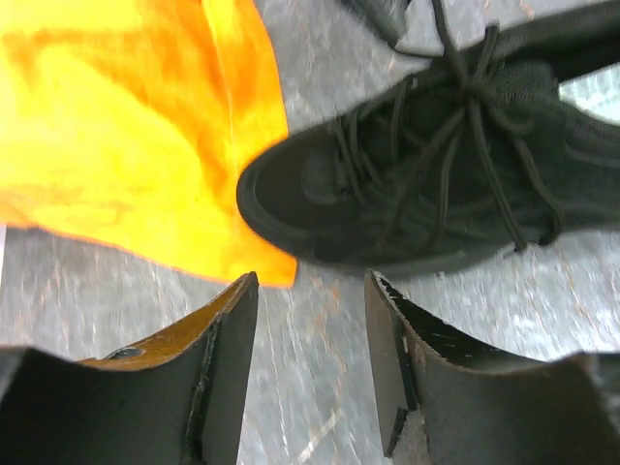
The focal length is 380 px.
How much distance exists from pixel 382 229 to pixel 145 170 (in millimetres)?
196

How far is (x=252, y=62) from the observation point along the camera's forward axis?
0.303m

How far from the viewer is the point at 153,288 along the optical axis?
0.333 m

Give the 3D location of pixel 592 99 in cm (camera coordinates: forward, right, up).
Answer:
(17.7, 13.1, 6.4)

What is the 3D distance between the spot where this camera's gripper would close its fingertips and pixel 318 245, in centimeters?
7.0

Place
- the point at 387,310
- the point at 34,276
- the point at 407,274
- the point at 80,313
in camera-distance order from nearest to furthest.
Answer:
the point at 387,310, the point at 407,274, the point at 80,313, the point at 34,276

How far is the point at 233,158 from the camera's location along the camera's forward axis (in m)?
0.297

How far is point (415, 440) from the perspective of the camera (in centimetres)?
7.6

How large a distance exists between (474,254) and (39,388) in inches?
7.77

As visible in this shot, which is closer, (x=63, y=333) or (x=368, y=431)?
(x=368, y=431)

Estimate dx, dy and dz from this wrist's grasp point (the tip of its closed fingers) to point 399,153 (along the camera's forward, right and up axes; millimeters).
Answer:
(19, 39, 54)

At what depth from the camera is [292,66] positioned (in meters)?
0.301

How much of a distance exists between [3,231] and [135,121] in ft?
0.980

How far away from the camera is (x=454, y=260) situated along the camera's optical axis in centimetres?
20.5

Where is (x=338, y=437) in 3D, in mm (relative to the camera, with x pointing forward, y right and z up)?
(253, 15, -137)

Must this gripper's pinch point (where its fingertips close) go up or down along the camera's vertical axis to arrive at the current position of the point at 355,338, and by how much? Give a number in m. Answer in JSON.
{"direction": "down", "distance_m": 0.052}

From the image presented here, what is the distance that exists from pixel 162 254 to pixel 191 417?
275 millimetres

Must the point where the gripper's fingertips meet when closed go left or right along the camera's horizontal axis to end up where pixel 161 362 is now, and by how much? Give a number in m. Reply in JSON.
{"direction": "left", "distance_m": 0.024}

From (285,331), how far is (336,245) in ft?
0.320

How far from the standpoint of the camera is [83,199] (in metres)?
0.310

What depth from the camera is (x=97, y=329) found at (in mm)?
356

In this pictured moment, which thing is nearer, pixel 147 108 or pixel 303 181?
pixel 303 181

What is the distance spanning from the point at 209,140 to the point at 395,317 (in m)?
0.234

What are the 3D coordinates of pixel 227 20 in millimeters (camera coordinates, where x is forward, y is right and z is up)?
(301, -71, 170)

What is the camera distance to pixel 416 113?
0.158 metres

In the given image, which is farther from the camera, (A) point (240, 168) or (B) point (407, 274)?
(A) point (240, 168)

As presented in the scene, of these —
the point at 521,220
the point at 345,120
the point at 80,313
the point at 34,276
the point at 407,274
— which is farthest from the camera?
the point at 34,276
